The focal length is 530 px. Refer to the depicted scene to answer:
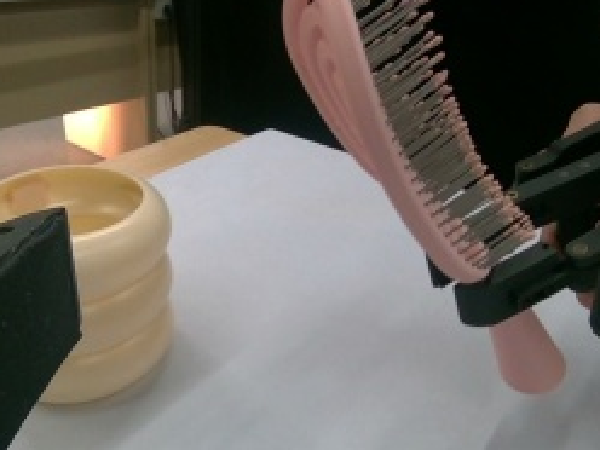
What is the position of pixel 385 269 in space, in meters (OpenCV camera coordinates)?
(0.066, 0.035, 0.411)

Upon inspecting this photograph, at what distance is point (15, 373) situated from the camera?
7.1 cm

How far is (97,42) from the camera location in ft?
5.496

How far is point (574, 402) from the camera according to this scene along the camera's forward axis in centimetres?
31.0

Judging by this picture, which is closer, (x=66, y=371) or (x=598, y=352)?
(x=66, y=371)

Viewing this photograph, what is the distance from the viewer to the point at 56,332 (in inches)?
3.23

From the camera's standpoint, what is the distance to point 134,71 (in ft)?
6.002

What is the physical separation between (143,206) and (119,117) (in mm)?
1861

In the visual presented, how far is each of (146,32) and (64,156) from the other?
660 millimetres

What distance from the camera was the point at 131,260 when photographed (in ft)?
0.812

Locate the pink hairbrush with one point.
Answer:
(395, 119)

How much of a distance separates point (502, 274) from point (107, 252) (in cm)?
16.8

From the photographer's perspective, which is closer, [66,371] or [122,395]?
[66,371]

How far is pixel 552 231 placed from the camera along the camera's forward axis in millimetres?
245

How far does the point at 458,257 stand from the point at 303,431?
15.2 centimetres

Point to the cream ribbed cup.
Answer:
(85, 279)

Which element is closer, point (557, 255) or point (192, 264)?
point (557, 255)

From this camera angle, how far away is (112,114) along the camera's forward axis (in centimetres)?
198.8

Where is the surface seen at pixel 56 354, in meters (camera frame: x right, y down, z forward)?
(-0.039, 0.021, 0.082)
